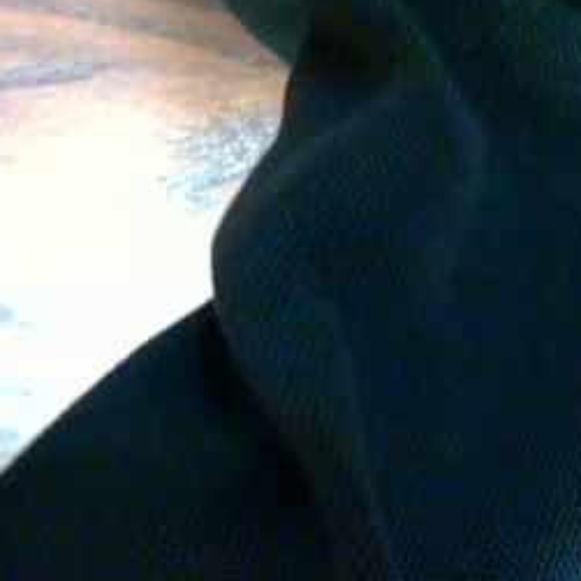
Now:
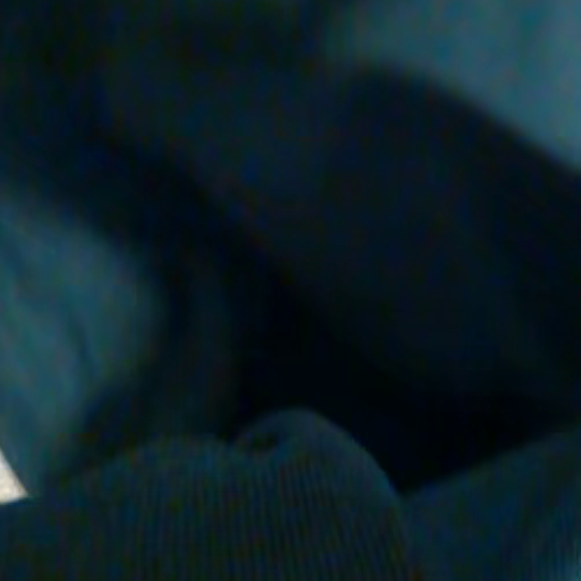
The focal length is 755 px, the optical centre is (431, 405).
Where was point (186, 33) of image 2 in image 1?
out of view
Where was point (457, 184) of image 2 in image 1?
out of view
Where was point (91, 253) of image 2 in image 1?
out of view
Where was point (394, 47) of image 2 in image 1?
out of view
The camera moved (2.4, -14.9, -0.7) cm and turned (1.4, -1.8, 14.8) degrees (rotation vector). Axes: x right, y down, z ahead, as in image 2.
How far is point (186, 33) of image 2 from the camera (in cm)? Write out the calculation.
Match in image 1: out of view, so can't triangulate
Depth by eye ≈ 14.2 cm
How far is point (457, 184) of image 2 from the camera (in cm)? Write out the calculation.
Match in image 1: out of view, so can't triangulate
Depth by eye ≈ 16.7 cm
